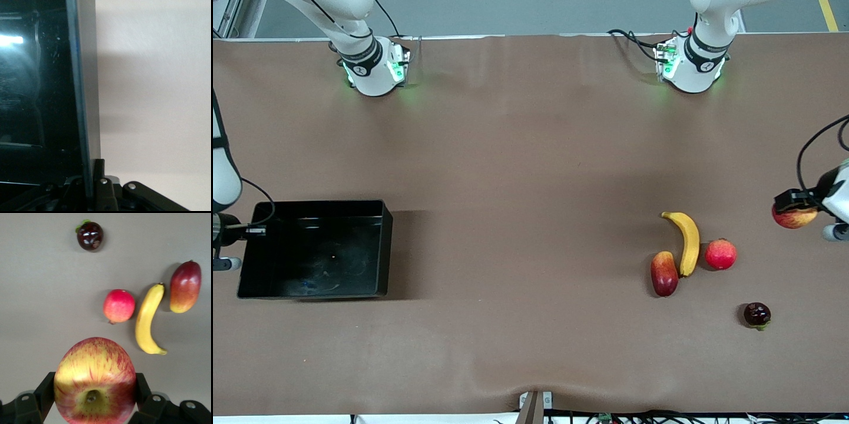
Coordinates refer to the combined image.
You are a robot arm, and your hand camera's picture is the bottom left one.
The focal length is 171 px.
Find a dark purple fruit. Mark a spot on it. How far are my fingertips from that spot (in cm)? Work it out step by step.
Where the fingertips would meet: at (95, 384), depth ≈ 16.4 cm
Dark purple fruit: at (90, 235), depth ≈ 37.0 cm
Forward = object depth − fingertip depth = 37.0 − 16.4 = 20.6 cm
Right of the fingertips ≈ -2.5 cm
Down from the fingertips ≈ -24.7 cm
Total distance = √(forward² + right² + down²) = √(20.6² + (-2.5)² + (-24.7)²) = 32.3 cm
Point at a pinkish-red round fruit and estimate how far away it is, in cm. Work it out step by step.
Pixel: (118, 306)
Edge pixels: (119, 289), (119, 322)
Apparent span = 322 − 289 = 33 px
True span ≈ 7.7 cm
Distance = focal length × true span ÷ apparent span = 171 × 7.7 ÷ 33 = 39.9 cm
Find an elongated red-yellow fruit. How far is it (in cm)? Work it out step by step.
Pixel: (185, 287)
Edge pixels: (185, 311), (186, 262)
Apparent span = √((186 − 185)² + (311 − 262)²) = 49 px
True span ≈ 11.4 cm
Distance = focal length × true span ÷ apparent span = 171 × 11.4 ÷ 49 = 39.8 cm
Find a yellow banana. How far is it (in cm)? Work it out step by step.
Pixel: (149, 321)
Edge pixels: (149, 289), (151, 353)
Apparent span = √((151 − 149)² + (353 − 289)²) = 64 px
True span ≈ 16.8 cm
Distance = focal length × true span ÷ apparent span = 171 × 16.8 ÷ 64 = 44.9 cm
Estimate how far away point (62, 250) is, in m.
0.426
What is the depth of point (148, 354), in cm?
48.5
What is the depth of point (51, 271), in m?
0.440
